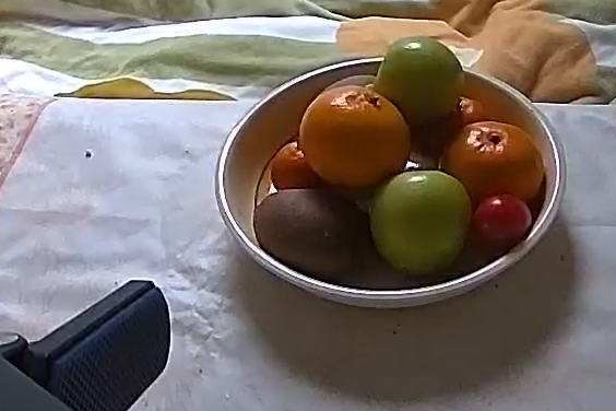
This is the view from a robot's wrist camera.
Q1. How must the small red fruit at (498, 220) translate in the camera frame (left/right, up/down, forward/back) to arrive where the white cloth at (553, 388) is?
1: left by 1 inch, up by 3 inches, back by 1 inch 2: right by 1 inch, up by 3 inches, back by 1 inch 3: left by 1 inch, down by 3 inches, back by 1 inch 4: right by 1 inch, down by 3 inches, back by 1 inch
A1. 4

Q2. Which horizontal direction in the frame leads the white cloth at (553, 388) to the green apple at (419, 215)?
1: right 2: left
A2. 2

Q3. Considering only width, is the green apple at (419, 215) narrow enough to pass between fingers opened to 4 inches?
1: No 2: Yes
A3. 2

